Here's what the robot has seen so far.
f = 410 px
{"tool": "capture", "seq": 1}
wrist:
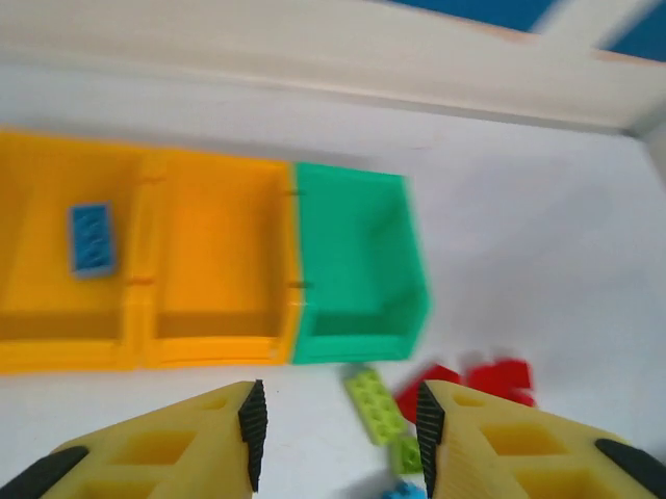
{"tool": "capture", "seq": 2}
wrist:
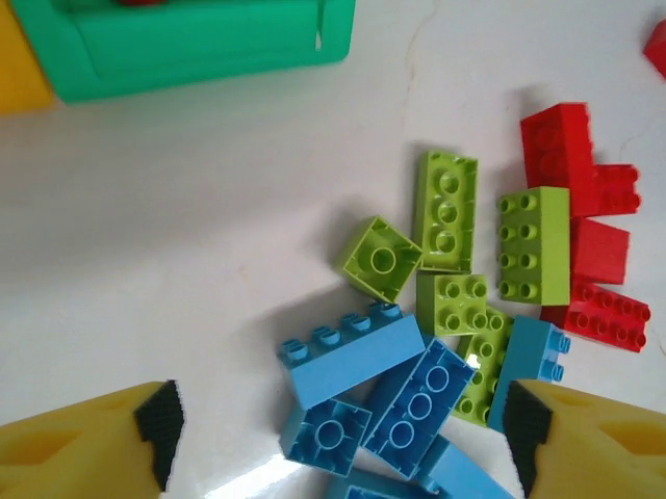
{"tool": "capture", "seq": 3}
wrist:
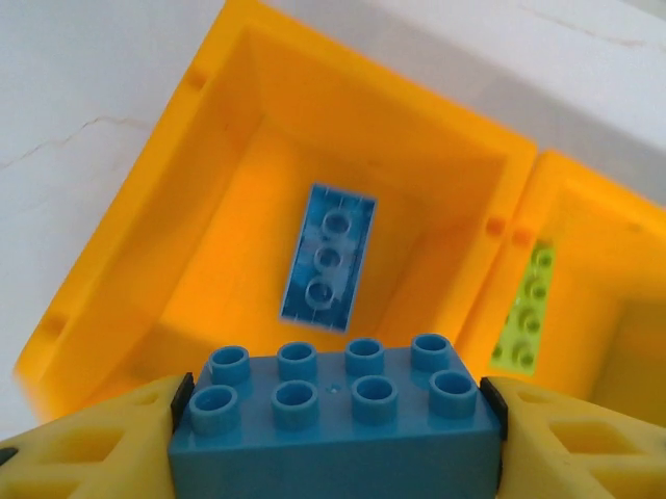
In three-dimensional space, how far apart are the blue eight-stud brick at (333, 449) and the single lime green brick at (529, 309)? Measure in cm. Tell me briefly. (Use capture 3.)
roughly 15.2 centimeters

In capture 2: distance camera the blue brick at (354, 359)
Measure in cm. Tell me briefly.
18.1 centimeters, roughly.

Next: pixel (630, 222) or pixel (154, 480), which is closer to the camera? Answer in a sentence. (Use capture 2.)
Pixel (154, 480) is the nearer one.

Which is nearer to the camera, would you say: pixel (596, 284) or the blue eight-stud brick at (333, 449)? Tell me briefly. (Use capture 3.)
the blue eight-stud brick at (333, 449)

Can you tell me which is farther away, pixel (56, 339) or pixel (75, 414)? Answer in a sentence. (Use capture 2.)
Pixel (56, 339) is deeper.

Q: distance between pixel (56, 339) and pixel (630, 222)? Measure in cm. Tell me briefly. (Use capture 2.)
~34.3 centimeters

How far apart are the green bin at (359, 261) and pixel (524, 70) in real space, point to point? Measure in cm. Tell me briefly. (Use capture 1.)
39.7 centimeters or so.

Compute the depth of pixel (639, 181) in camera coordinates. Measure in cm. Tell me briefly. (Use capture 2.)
Roughly 28.2 centimeters from the viewpoint.

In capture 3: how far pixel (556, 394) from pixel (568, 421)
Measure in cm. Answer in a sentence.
My estimate is 1.2 centimeters.

